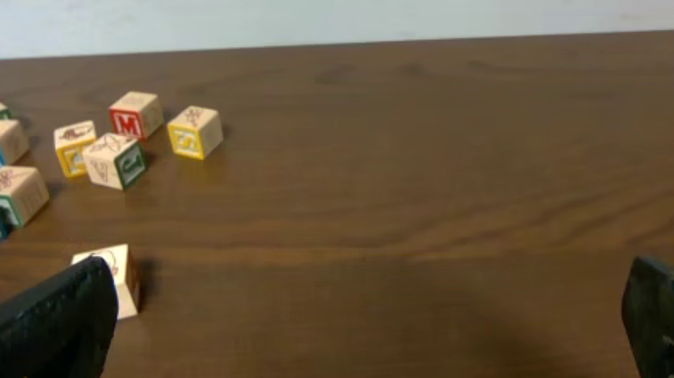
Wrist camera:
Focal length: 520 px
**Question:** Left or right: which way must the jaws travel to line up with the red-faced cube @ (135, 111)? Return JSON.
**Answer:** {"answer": "left"}

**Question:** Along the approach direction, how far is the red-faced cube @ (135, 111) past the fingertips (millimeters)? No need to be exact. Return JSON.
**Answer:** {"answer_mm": 321}

